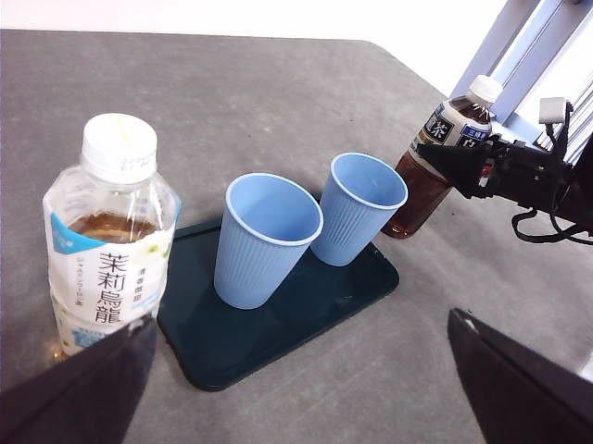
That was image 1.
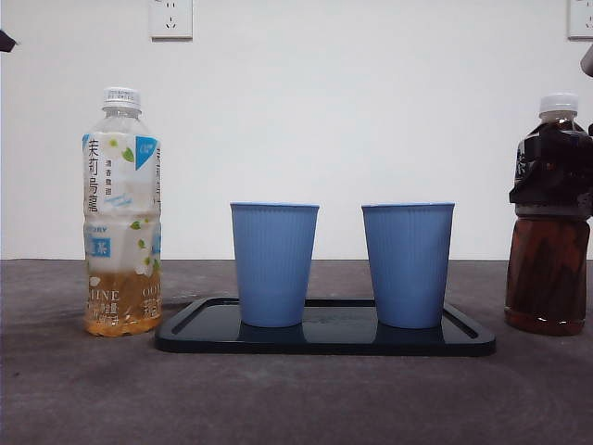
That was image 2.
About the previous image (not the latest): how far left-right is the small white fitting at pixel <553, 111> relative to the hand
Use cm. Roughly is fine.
Just about 24 cm to the right.
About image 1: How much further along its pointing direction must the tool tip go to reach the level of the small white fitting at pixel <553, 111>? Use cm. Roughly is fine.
32 cm ahead.
